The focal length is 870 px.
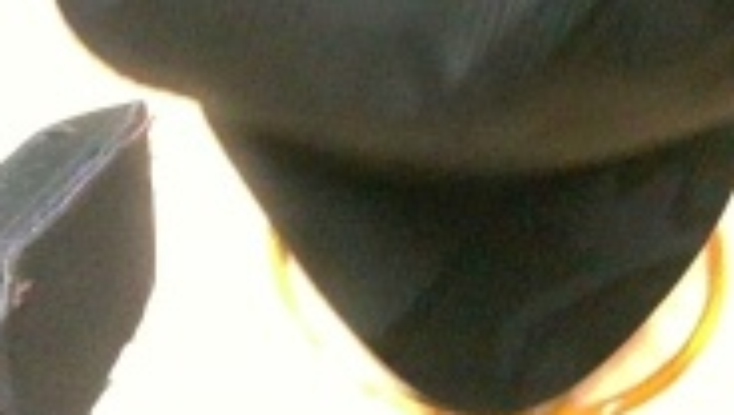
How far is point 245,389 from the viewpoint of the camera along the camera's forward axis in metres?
0.28

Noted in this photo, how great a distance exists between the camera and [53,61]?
15.39 inches

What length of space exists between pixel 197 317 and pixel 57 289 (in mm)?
225

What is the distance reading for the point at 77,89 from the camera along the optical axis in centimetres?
37.7

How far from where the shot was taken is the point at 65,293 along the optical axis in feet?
0.25

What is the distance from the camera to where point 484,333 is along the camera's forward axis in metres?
0.25

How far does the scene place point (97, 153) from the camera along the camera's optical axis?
0.268 feet

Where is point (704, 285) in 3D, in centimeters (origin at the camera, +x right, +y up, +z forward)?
(11.4, -2.6, 29.4)

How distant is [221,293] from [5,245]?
9.30 inches

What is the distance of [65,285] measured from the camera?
0.08 metres

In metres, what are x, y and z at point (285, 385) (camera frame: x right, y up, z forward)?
(-0.025, -0.054, 0.277)

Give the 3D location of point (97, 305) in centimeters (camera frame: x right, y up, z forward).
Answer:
(-2.5, -0.9, 8.2)

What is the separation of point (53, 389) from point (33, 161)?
2.1cm

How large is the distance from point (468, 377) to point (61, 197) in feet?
0.62

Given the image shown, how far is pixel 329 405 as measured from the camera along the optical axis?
0.891 feet

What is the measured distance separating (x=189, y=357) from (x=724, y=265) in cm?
18.1

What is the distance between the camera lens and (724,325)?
0.28 m
